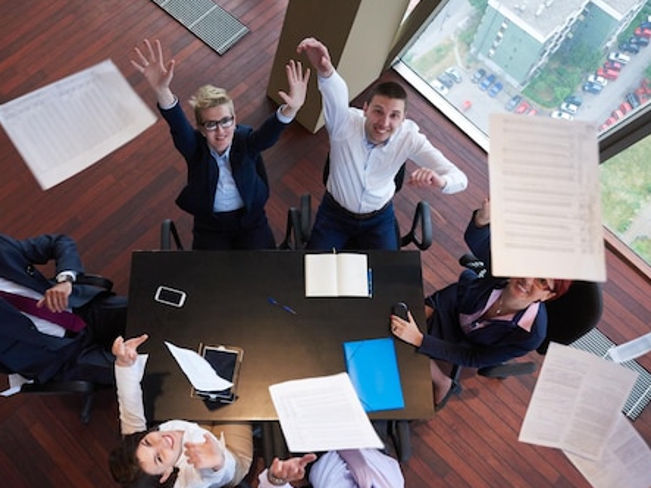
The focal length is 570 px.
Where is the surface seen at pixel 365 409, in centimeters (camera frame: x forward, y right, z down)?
(207, 14, 60)

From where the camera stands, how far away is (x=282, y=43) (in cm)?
334

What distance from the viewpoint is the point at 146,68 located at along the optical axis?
7.40 ft

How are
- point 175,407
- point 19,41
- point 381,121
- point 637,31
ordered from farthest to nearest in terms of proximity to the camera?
point 19,41 > point 637,31 > point 381,121 > point 175,407

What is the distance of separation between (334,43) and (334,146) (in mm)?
726

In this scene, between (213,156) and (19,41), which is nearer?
(213,156)

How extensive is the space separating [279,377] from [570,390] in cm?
98

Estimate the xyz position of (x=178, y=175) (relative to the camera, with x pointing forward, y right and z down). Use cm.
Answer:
(352, -92, -43)

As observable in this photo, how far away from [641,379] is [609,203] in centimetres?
106

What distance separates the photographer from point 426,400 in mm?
2121

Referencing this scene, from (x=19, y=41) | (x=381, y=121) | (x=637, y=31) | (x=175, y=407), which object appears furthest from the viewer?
(x=19, y=41)

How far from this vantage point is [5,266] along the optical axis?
2197 mm

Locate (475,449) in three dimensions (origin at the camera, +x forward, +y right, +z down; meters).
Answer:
(3.01, 0.78, 1.08)

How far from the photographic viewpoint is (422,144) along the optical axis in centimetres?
256

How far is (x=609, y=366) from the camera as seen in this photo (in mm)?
1893

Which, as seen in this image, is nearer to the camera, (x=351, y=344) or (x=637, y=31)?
(x=351, y=344)

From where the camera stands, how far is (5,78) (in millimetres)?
3648

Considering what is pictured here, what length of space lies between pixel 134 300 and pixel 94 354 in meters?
0.45

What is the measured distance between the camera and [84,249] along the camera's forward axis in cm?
325

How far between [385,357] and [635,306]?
207 cm

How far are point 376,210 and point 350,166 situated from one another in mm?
280

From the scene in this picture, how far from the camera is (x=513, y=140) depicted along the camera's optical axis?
1699 millimetres
